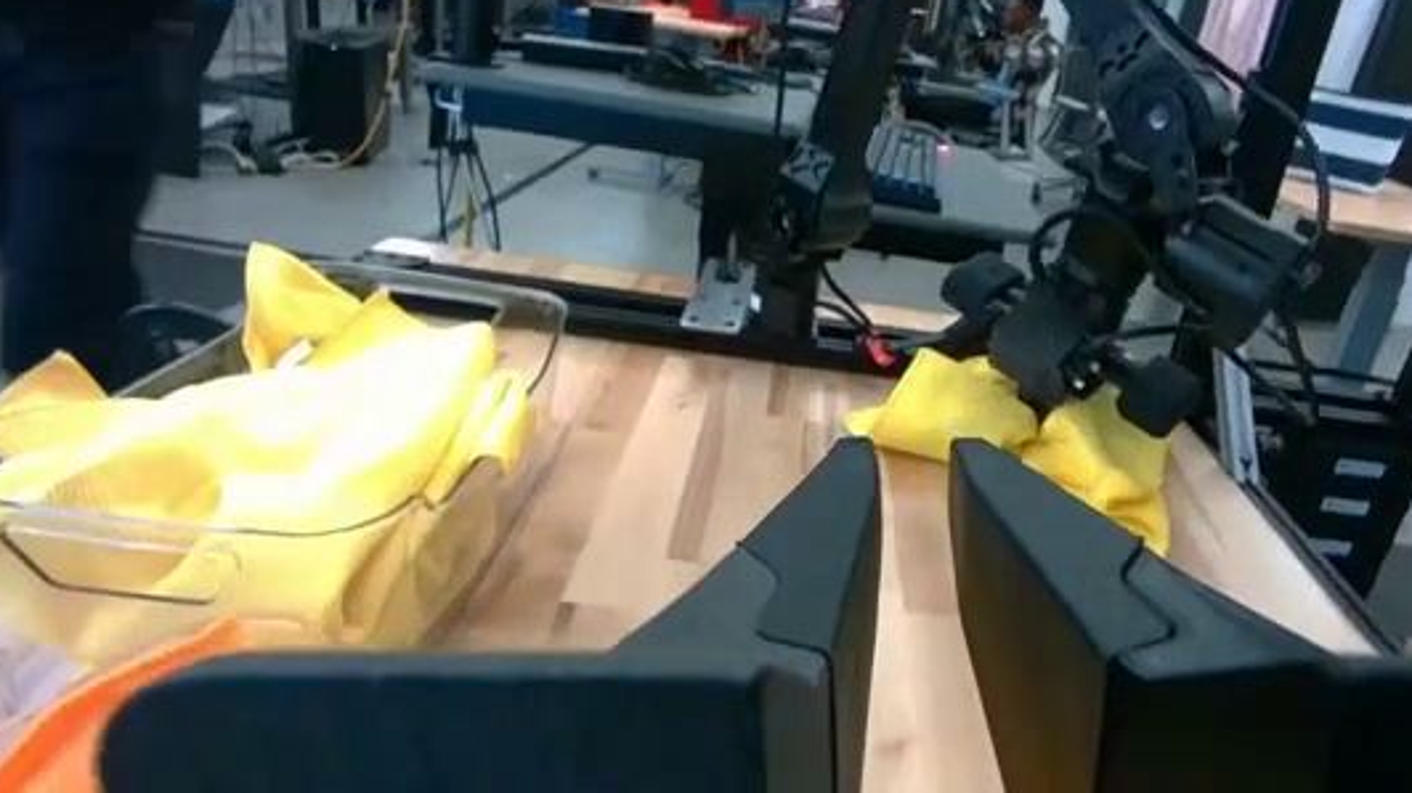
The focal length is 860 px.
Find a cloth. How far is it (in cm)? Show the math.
Pixel: (1086, 449)
Edge pixels: (900, 379), (1160, 480)
Apparent size = √((1160 − 900)² + (480 − 379)²) = 279 px
True size ≈ 19.1 cm
Depth = focal length × true size / apparent size = 860 × 19.1 / 279 = 58.9 cm
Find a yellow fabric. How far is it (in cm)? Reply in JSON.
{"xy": [295, 491], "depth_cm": 32.5}
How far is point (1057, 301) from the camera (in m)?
0.555
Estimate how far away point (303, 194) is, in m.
3.661
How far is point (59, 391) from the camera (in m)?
0.349
